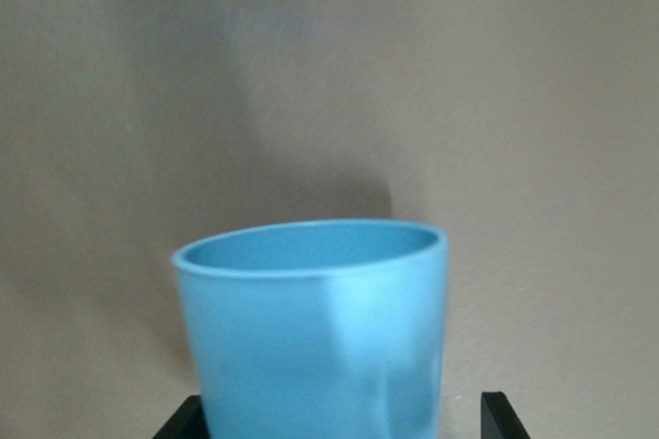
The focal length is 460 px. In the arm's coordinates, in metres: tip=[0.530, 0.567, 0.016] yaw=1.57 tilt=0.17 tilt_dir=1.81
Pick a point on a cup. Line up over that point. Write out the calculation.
Cup: at (318, 353)
Going straight down, the gripper lands at: (348, 403)
Gap right in the picture ≈ -0.012 m
Gap up in the picture ≈ 0.036 m
Picture right, in the arm's axes = (cos(yaw), sin(yaw)) = (cos(1.57), sin(1.57)) = (0.001, 1.000)
Picture up, in the arm's axes = (-sin(yaw), cos(yaw)) = (-1.000, 0.001)
Move = gap right · picture right + gap up · picture up = -0.012 · (0.001, 1.000) + 0.036 · (-1.000, 0.001) = (-0.036, -0.012) m
Target = tip + move = (0.530, 0.567) + (-0.036, -0.012) = (0.494, 0.555) m
Length of the move = √((-0.036)² + (-0.012)²) = 0.038 m
Lined up already (within 0.02 m)? 0.038 ≥ 0.02, so no
